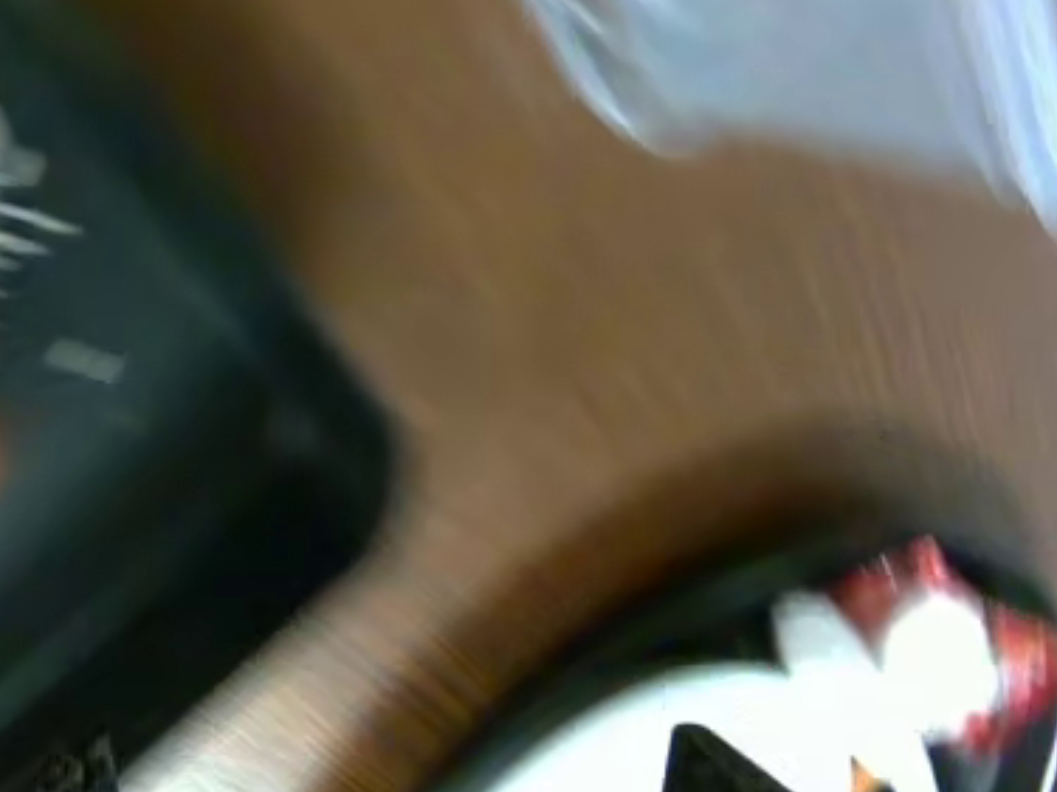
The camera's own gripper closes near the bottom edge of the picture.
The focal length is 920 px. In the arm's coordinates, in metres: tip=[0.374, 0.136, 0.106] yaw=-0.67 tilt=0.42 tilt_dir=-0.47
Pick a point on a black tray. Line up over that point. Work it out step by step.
Black tray: at (184, 508)
Where the gripper would land: (172, 427)
Error right in the image ≈ 0.002 m
Error up in the image ≈ -0.020 m
Image right, in the arm's axes = (cos(yaw), sin(yaw)) = (cos(-0.67), sin(-0.67)) = (0.784, -0.621)
Image up, in the arm's axes = (-sin(yaw), cos(yaw)) = (0.621, 0.784)
Move = error right × image right + error up × image up = 0.002 × (0.784, -0.621) + (-0.020) × (0.621, 0.784) = (-0.011, -0.017) m
New position = tip + move = (0.374, 0.136) + (-0.011, -0.017) = (0.363, 0.119) m
Distance to move = √((-0.011)² + (-0.017)²) = 0.02025 m
Lined up to begin with (within 0.02 m)? 0.02025 ≥ 0.02, so no
